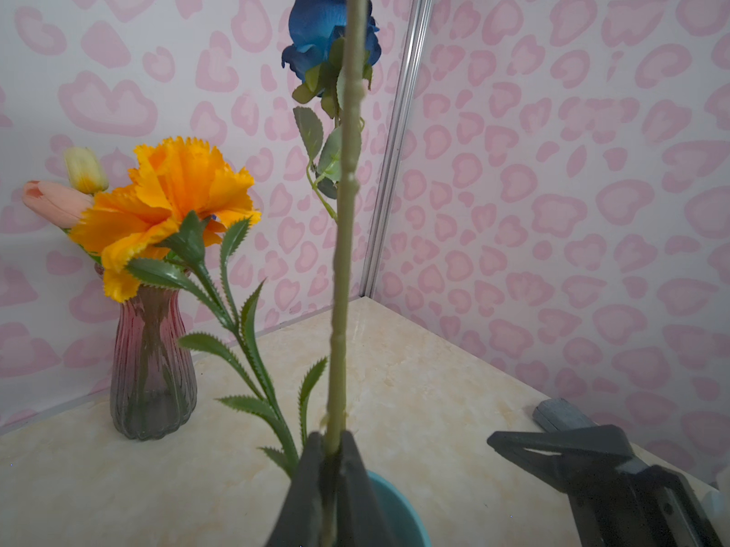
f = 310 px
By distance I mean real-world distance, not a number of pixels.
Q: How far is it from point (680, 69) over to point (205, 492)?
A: 34.0 inches.
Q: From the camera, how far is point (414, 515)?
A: 6.0 inches.
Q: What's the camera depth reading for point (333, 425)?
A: 3.3 inches.
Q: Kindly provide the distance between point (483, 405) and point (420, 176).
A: 19.9 inches.
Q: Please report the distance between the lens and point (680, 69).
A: 20.9 inches.
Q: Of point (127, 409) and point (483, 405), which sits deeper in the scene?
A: Point (483, 405).
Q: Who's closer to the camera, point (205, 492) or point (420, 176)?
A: Point (205, 492).
